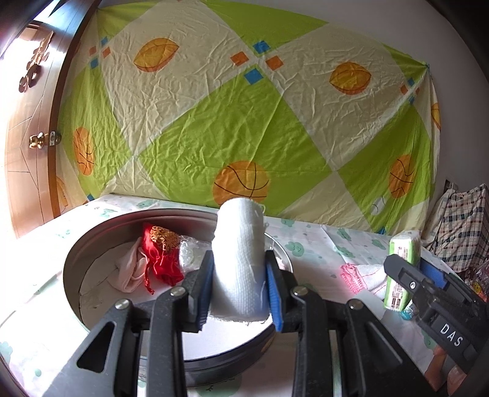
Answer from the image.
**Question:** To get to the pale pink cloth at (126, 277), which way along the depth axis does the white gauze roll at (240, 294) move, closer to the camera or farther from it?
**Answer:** farther

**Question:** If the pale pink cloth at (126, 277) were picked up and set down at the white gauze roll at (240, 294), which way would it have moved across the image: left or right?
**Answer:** right

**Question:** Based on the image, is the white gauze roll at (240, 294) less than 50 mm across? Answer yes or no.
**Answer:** yes

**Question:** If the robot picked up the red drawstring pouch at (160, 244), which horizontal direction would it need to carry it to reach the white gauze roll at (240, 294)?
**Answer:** right

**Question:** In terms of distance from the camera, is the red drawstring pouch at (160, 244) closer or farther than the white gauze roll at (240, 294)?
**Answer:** farther

